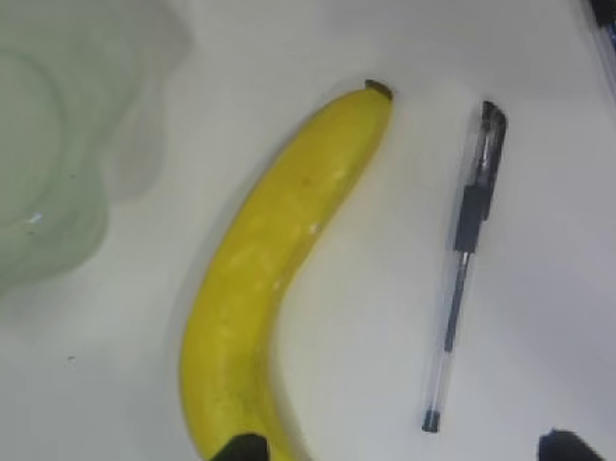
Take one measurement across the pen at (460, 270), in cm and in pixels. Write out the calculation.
Real span: about 14.9 cm
Opposite edges: (425, 430), (497, 108)
Span in pixels = sqrt((497 - 425)^2 + (430 - 108)^2) = 330 px
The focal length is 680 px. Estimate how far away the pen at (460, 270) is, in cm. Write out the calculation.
Distance = focal length * real span / span in pixels = 680 * 14.9 / 330 = 30.7 cm
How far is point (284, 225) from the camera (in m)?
0.293
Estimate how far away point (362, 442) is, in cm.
32.2
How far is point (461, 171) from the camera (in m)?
0.318
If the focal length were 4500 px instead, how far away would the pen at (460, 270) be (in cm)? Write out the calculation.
Distance = focal length * real span / span in pixels = 4500 * 14.9 / 330 = 203.2 cm
